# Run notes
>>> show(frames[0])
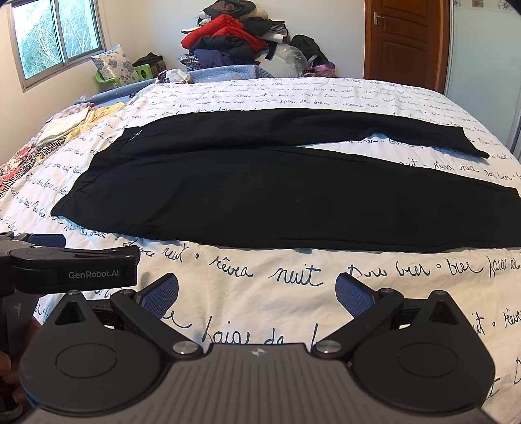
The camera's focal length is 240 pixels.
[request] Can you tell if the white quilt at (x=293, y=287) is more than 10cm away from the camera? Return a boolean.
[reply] True
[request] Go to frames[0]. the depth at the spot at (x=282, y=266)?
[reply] 21.2cm
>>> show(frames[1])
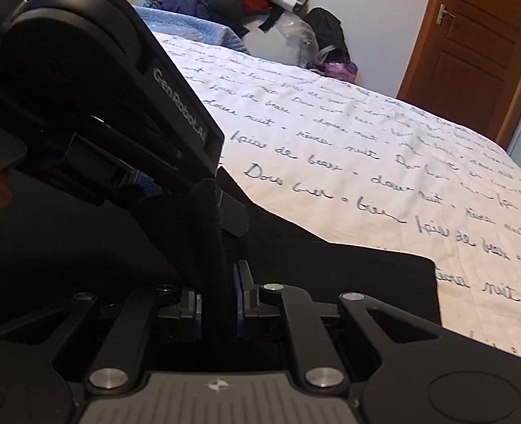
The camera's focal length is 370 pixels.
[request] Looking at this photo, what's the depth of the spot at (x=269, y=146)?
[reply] 37.8cm
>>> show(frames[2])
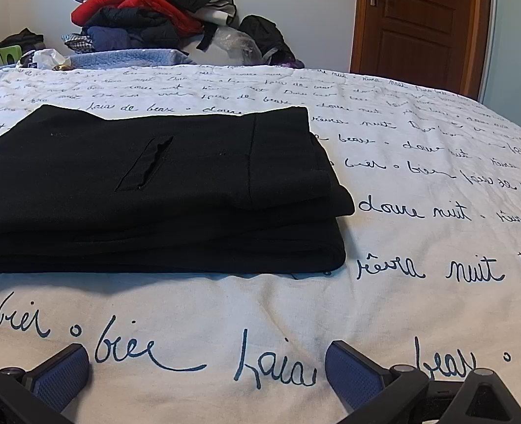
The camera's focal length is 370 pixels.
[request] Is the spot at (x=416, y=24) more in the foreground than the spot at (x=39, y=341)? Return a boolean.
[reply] False
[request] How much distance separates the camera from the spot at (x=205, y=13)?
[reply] 183.2cm
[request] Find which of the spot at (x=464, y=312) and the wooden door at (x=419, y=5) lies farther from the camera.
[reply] The wooden door at (x=419, y=5)
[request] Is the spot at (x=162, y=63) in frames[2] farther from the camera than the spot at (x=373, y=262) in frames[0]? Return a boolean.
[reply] True
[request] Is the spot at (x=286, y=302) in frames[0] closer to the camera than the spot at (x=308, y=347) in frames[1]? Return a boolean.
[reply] False
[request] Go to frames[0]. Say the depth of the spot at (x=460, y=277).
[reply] 16.6cm
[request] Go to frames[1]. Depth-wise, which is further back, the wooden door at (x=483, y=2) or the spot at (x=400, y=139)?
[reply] The wooden door at (x=483, y=2)
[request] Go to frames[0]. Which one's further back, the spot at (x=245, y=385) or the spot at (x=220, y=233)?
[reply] The spot at (x=220, y=233)
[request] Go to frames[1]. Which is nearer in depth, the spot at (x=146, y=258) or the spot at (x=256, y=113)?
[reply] The spot at (x=146, y=258)
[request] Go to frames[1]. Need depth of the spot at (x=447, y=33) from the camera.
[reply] 194.6cm
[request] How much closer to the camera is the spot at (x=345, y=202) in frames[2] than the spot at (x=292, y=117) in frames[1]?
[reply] 28.1cm
